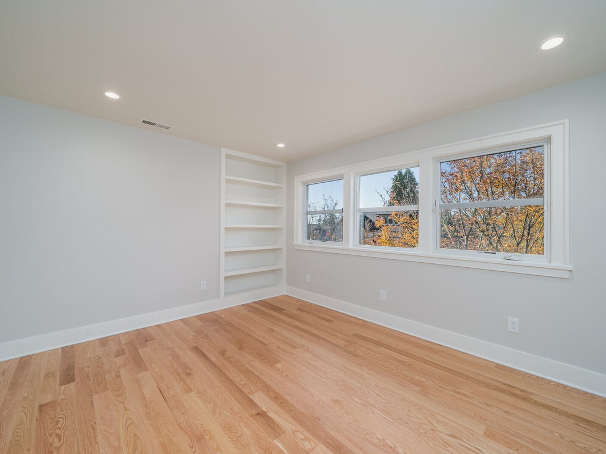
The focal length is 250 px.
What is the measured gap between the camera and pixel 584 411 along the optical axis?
5.45 feet

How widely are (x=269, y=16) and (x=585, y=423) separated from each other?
3143 millimetres

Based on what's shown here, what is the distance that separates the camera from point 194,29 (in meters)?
1.54

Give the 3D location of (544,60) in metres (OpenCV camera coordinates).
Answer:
(1.69, -1.16, 1.72)

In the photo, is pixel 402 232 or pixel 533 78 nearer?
pixel 533 78

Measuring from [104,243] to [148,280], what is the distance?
0.65m

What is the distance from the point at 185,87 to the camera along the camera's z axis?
217cm

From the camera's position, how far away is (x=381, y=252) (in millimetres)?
3176

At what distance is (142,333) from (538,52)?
4.36 meters

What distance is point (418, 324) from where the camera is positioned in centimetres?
282

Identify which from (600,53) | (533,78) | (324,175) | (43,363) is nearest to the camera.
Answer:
(600,53)

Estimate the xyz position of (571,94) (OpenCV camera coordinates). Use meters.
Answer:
(2.15, -1.06, 1.97)

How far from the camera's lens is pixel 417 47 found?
1637 mm

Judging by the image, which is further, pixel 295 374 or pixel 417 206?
pixel 417 206

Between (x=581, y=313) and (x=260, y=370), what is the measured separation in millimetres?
2603

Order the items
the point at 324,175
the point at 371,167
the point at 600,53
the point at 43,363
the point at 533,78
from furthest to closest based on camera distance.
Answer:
the point at 324,175 > the point at 371,167 > the point at 43,363 > the point at 533,78 > the point at 600,53

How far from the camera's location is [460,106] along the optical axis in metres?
2.41

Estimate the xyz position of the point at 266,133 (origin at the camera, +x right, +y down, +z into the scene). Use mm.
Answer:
(-457, -1184, 3205)

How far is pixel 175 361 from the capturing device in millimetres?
2343

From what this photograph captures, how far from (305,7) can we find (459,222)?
2379mm

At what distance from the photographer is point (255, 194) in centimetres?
452

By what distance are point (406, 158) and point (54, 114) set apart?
3.80 meters

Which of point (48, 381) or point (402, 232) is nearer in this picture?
point (48, 381)
